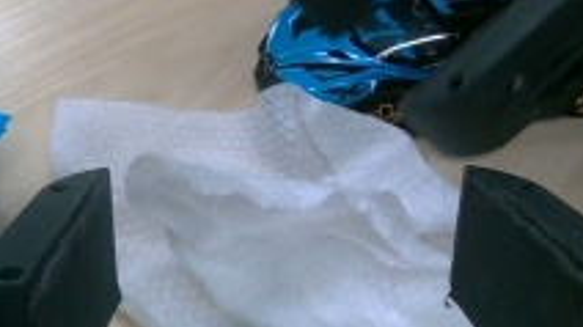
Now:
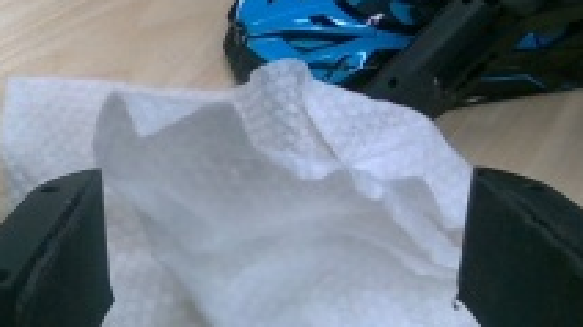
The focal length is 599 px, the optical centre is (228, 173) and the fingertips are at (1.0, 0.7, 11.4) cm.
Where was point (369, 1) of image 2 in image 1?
[378, 39]
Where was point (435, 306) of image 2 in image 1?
[404, 292]
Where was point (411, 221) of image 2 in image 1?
[387, 226]
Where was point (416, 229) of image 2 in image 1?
[390, 233]
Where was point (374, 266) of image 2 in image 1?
[354, 260]
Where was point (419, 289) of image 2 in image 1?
[390, 279]
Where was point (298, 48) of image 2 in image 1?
[317, 76]
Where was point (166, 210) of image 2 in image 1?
[181, 213]
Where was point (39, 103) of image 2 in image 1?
[83, 119]
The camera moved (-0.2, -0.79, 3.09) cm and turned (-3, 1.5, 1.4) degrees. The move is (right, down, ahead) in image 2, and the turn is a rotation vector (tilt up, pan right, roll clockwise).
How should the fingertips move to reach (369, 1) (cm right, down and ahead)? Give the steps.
Same point in image 1: (378, 39)
Lens distortion: small
With the camera's turn undone = (378, 39) rotated by (3, -1.5, -1.4) degrees = (360, 3)
Parallax in x = 360 - 369 = -9 px, too small to triangulate
Depth by eye ≈ 18.1 cm
Right of the camera = (x - centre x) · depth / focal length = (369 - 228) · 18.1 / 599 = 4.3 cm
Down from the camera = (y - centre y) · depth / focal length = (1 - 173) · 18.1 / 599 = -5.2 cm
From the fingertips = (right, down, depth) - fingertips = (4.3, -5.2, 18.1) - (1.0, 0.7, 11.4) = (3.3, -5.9, 6.7) cm
Would closing now pinch that exact spot? no
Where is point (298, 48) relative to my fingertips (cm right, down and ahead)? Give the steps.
Same point in image 1: (317, 76)
Lens distortion: small
With the camera's turn undone = (317, 76) rotated by (3, -1.5, -1.4) degrees = (299, 42)
Parallax in y = 42 - 48 = -6 px, too small to triangulate
Depth by eye ≈ 17.6 cm
Right of the camera = (x - centre x) · depth / focal length = (298 - 228) · 17.6 / 599 = 2.1 cm
Down from the camera = (y - centre y) · depth / focal length = (48 - 173) · 17.6 / 599 = -3.7 cm
From the fingertips = (right, down, depth) - fingertips = (2.1, -3.7, 17.6) - (1.0, 0.7, 11.4) = (1.1, -4.4, 6.2) cm
Would closing now pinch that exact spot? no
